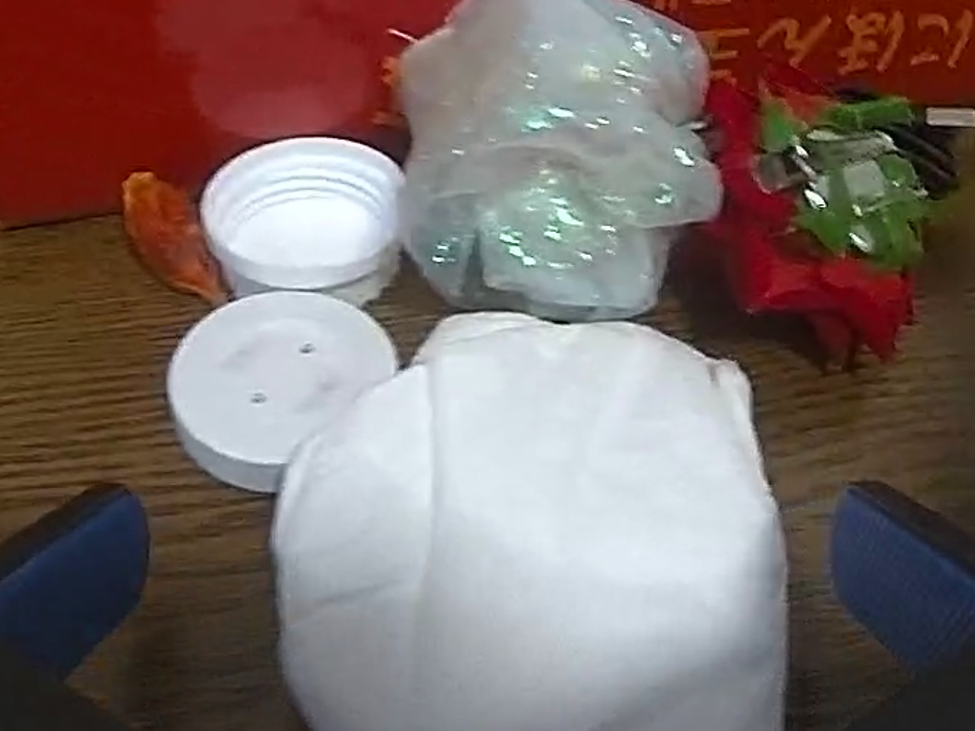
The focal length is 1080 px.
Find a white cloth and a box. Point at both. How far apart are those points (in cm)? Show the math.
White cloth: at (526, 556), depth ≈ 15.2 cm
Box: at (141, 42), depth ≈ 19.7 cm
Gap across the image ≈ 11.0 cm
Depth gap = 19.7 − 15.2 = 4.5 cm
Distance = √(gap across the image² + depth gap²) = √(11.0² + 4.5²) = 11.9 cm
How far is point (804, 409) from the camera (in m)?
0.20
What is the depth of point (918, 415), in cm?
19.5
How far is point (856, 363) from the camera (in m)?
0.20
